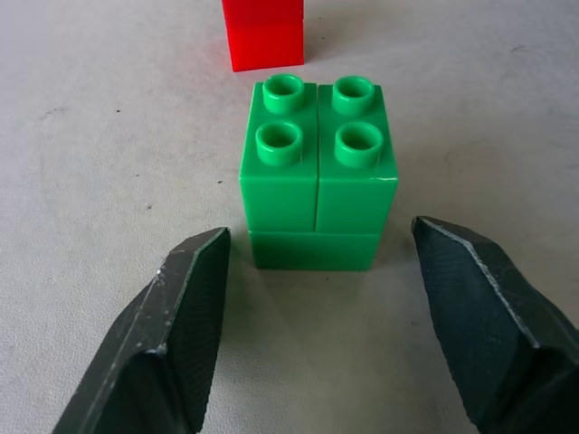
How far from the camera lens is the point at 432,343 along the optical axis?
0.088 meters

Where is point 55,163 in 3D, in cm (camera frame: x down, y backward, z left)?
(-1.9, -12.3, 8.2)

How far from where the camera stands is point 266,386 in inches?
3.26

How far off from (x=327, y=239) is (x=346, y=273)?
0.018 metres

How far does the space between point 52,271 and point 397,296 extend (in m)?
0.097

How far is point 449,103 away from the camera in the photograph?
13.7 centimetres

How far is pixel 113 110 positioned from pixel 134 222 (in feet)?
0.186

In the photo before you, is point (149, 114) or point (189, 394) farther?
point (149, 114)

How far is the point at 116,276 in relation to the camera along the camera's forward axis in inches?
3.90

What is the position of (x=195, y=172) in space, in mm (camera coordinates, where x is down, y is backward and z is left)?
(-16, -120, 32)

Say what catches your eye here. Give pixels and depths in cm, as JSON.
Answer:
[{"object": "green cube", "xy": [322, 194], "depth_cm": 7.6}, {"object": "red cube", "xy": [264, 36], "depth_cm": 14.1}]

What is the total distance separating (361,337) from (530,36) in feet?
0.545

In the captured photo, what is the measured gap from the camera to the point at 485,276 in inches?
2.61

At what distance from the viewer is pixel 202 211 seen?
11.1 centimetres

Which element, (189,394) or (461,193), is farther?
(461,193)

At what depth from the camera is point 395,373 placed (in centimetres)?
8.4

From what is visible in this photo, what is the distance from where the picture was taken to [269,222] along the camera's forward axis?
0.083 meters
